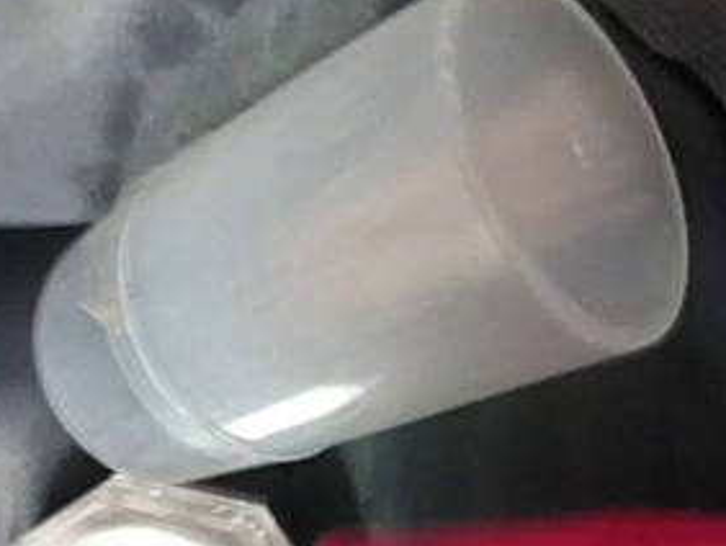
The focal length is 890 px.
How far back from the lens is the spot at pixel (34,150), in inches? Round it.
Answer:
approximately 5 inches
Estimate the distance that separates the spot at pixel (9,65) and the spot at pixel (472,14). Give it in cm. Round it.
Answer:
approximately 7 centimeters
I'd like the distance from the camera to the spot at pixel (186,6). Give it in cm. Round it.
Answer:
approximately 12 centimeters
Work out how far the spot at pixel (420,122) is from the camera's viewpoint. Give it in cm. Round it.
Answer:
approximately 9 centimeters
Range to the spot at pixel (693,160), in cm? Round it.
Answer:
approximately 13 centimeters
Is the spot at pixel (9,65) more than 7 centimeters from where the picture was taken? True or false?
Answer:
true
